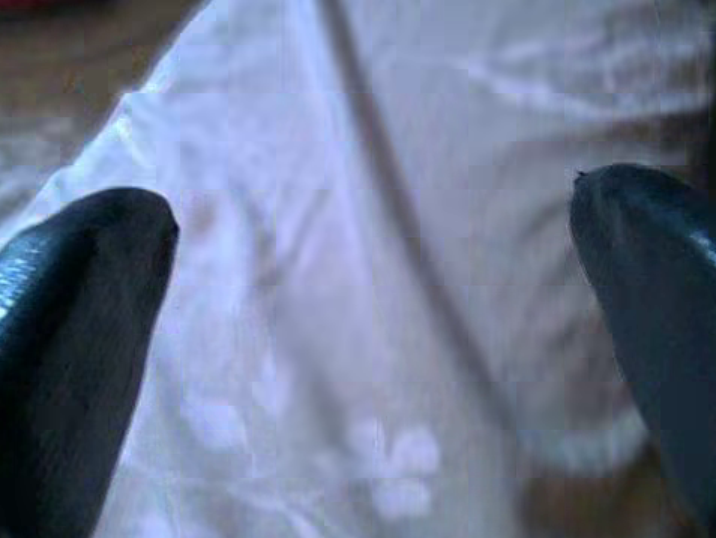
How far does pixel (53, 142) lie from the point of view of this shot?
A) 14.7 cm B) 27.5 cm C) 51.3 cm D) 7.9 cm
C) 51.3 cm
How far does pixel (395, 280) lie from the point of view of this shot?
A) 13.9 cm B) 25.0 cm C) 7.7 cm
B) 25.0 cm
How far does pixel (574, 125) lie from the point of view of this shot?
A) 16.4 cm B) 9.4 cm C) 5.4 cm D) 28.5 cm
D) 28.5 cm
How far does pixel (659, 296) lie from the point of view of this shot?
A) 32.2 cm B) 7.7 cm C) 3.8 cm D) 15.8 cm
B) 7.7 cm
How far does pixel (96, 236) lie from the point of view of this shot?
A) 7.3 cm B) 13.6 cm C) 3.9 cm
A) 7.3 cm
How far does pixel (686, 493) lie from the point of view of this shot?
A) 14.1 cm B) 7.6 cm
B) 7.6 cm
